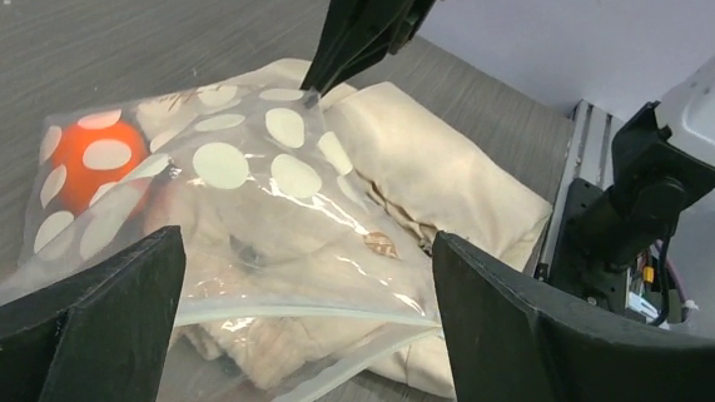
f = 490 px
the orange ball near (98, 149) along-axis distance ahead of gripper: 13.2cm
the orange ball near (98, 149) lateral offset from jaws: Left: 13.5cm
